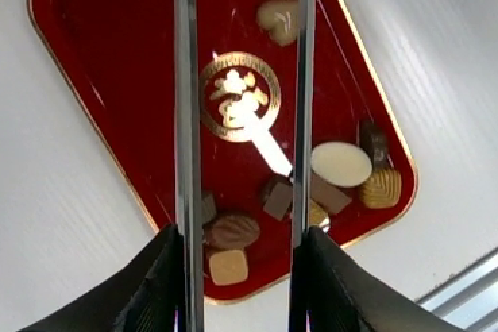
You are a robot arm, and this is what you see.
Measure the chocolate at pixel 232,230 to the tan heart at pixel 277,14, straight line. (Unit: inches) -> Roughly 5.4 in.
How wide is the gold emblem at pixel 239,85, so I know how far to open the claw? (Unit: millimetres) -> About 50 mm, judging by the image.
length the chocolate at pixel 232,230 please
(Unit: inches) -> It comes to about 1.4 in.
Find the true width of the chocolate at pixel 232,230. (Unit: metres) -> Probably around 0.023 m.
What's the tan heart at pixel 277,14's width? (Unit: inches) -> Close to 0.9 in.
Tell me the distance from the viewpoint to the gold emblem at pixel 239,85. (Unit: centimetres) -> 33.7 cm.
